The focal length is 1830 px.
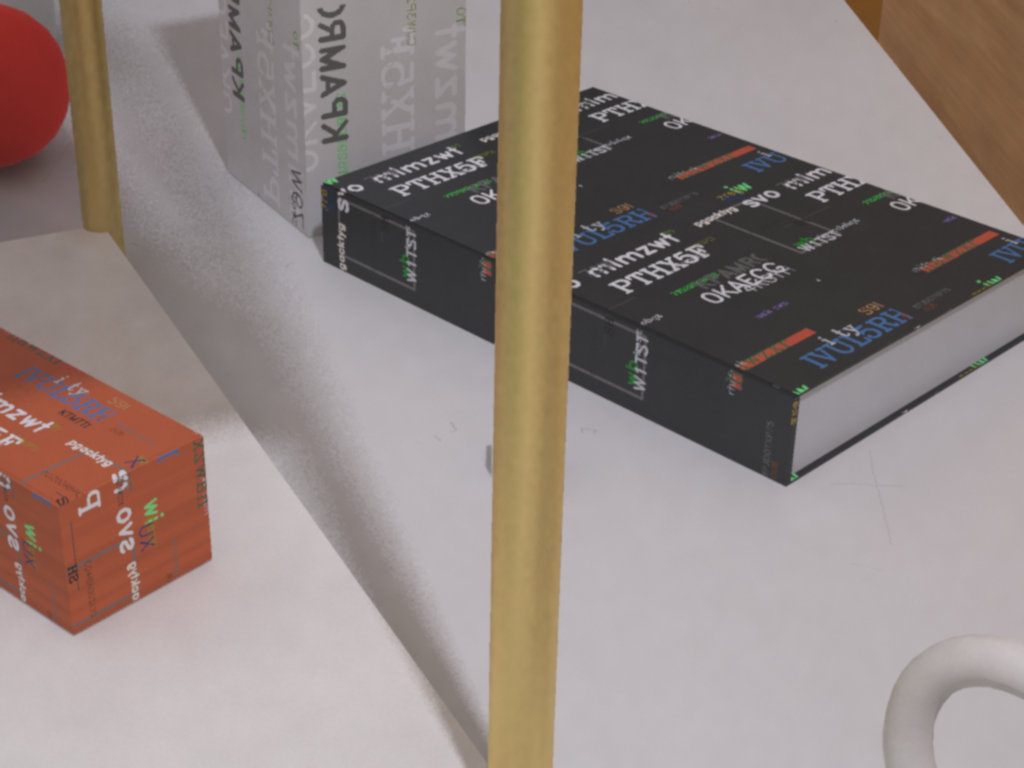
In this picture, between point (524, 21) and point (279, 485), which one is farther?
point (279, 485)

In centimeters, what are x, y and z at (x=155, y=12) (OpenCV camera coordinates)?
(-17.3, -18.1, 89.0)

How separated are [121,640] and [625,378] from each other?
189mm

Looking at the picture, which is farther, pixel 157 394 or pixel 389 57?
pixel 389 57

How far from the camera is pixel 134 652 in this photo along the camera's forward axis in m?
0.431

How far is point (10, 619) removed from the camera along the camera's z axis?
0.442 m

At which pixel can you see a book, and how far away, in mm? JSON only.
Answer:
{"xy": [706, 279], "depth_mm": 575}

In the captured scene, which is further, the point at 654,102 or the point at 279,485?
the point at 654,102

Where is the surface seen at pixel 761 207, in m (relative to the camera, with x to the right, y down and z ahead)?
(0.085, -0.060, 0.625)

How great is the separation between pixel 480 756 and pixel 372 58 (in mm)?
319

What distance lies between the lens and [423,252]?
1.998 feet

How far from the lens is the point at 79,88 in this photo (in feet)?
1.996

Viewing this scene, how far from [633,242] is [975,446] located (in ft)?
0.422

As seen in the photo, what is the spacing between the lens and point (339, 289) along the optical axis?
2.074ft

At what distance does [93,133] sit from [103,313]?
2.83 inches

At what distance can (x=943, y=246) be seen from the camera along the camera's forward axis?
0.600 metres

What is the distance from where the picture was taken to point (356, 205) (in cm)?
62.6

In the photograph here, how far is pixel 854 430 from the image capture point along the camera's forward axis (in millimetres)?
549
